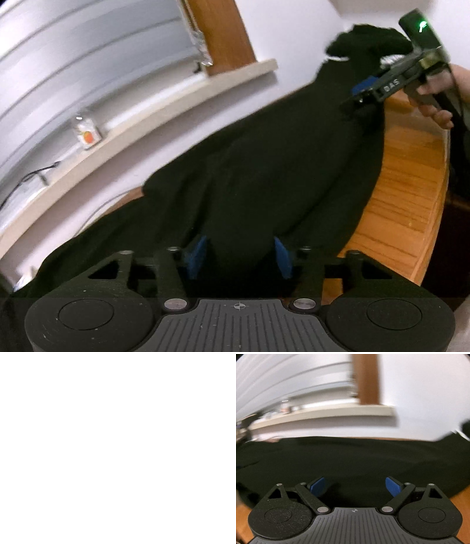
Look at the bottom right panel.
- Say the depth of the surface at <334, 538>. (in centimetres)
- 3.2 cm
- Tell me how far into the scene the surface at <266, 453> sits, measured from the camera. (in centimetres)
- 26.0 cm
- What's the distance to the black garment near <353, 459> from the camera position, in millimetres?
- 231 mm
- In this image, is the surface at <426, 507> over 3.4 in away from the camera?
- no
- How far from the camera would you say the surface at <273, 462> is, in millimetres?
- 226 mm
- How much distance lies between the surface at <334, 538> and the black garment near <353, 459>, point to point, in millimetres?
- 200 mm
